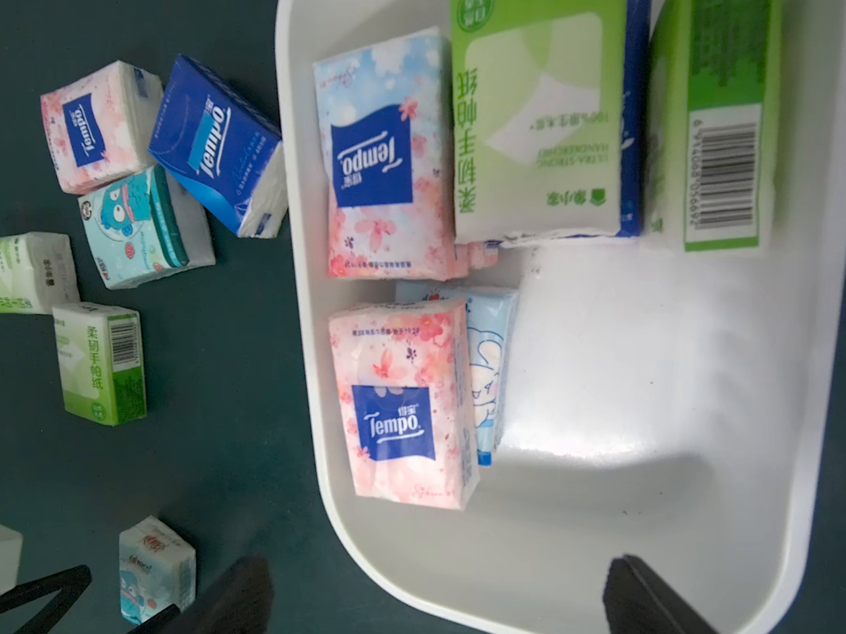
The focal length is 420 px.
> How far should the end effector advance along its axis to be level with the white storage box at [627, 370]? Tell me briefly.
Something like 10.2 centimeters.
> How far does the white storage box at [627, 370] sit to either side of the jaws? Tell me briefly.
Roughly 8.5 centimeters to the right.
